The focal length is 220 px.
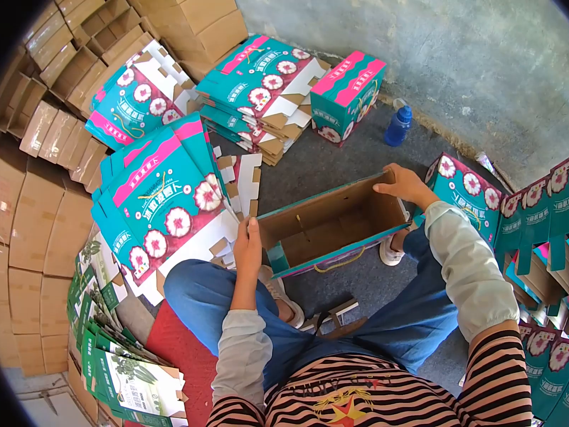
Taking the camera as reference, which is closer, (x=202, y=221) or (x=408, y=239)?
(x=408, y=239)

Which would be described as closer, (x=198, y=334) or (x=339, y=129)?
(x=198, y=334)

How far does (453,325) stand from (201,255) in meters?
0.690

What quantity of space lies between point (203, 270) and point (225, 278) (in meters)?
0.046

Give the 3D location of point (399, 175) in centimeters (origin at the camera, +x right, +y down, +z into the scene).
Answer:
(23.4, -8.2, 40.1)

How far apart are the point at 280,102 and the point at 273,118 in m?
0.078

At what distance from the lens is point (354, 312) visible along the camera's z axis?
2.193ft

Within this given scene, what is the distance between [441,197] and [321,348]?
0.607 metres

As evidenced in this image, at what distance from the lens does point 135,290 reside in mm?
624

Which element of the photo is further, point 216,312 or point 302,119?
point 302,119

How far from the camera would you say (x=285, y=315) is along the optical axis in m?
0.593

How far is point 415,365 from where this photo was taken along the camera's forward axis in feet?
1.060

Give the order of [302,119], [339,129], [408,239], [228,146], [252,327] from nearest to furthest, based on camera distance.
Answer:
[252,327] < [408,239] < [339,129] < [302,119] < [228,146]

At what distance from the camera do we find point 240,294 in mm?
382

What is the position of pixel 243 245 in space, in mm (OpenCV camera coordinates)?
(-81, 62, 421)

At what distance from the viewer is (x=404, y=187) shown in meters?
0.377

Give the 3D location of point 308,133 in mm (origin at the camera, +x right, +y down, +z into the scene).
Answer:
(96, -334, 867)

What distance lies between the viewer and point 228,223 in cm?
66.3

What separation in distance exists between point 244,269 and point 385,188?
330mm

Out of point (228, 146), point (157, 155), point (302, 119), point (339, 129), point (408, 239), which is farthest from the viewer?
point (228, 146)

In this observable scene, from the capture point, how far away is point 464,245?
24.5cm

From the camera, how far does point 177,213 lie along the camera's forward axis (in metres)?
0.632

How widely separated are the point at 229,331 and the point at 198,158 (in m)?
0.515
